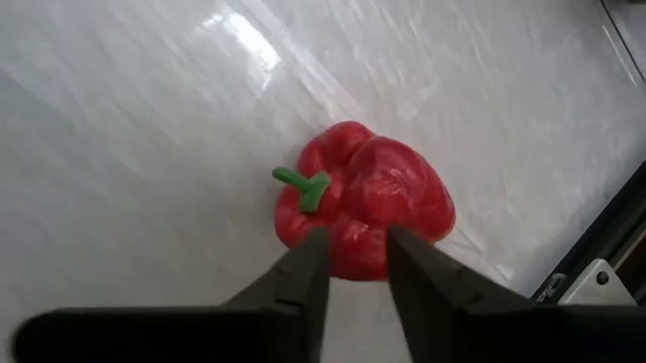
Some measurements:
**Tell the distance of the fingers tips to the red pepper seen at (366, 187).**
The fingertips are 25 mm from the red pepper seen at (366, 187).

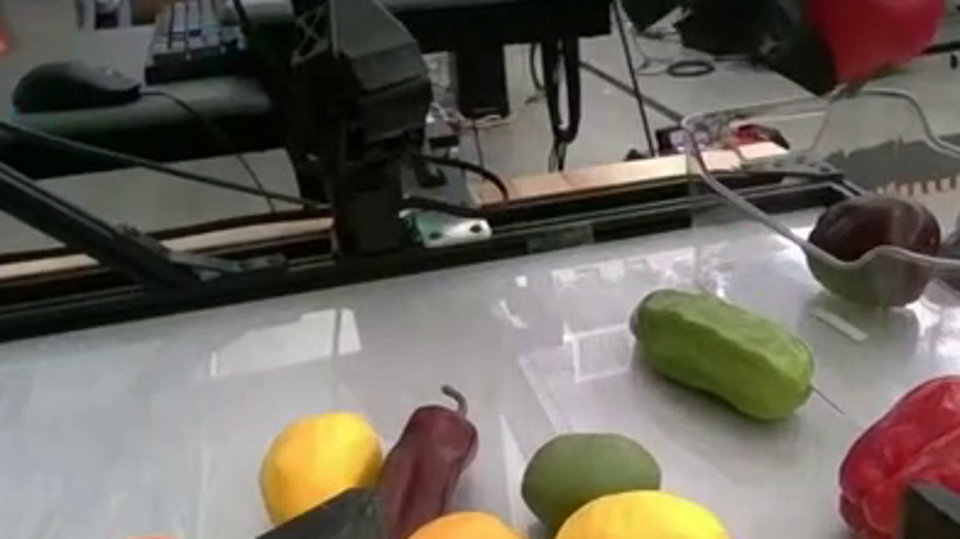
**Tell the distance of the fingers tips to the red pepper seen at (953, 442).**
The fingertips are 237 mm from the red pepper seen at (953, 442).

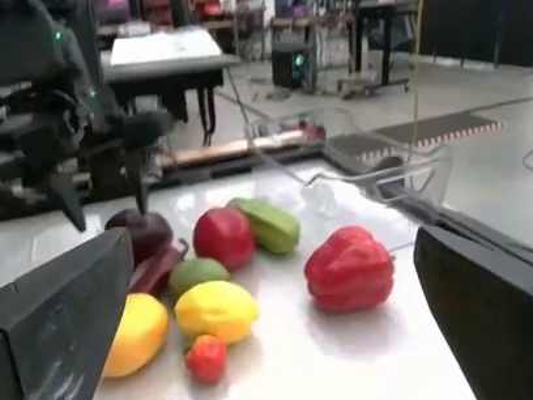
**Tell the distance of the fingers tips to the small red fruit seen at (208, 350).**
The fingertips are 250 mm from the small red fruit seen at (208, 350).

